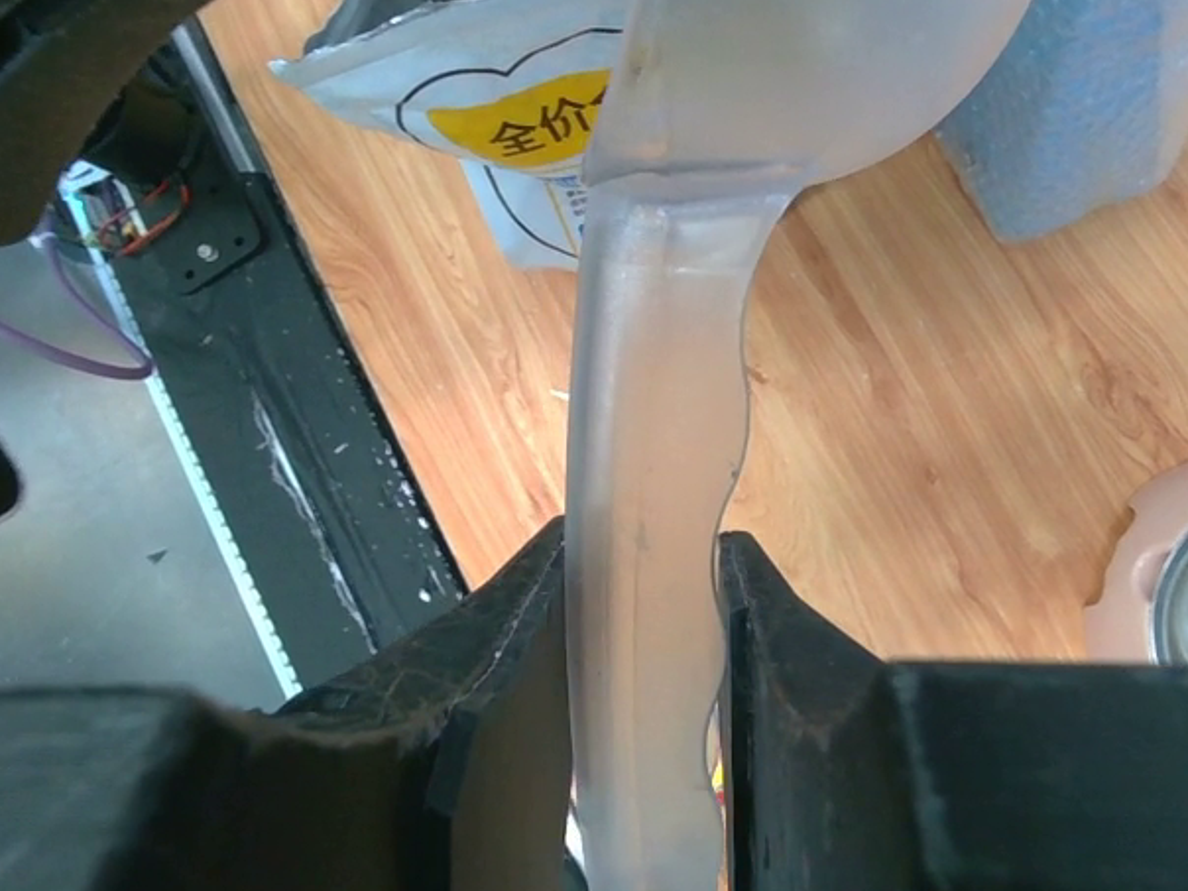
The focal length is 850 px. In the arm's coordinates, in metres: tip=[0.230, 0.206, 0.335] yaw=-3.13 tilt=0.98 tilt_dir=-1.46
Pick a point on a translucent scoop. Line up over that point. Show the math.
Translucent scoop: at (787, 71)
Where the gripper would land: (650, 541)
Error right in the picture ≈ 0.026 m
Error up in the picture ≈ 0.064 m
Picture right, in the arm's axes = (cos(yaw), sin(yaw)) = (cos(-3.13), sin(-3.13)) = (-1.000, -0.012)
Picture up, in the arm's axes = (-sin(yaw), cos(yaw)) = (0.012, -1.000)
Move = error right × picture right + error up × picture up = 0.026 × (-1.000, -0.012) + 0.064 × (0.012, -1.000) = (-0.025, -0.064) m
Target = tip + move = (0.230, 0.206) + (-0.025, -0.064) = (0.205, 0.142) m
Length of the move = √((-0.025)² + (-0.064)²) = 0.069 m
Lined up before moving (within 0.02 m)? 0.069 ≥ 0.02, so no
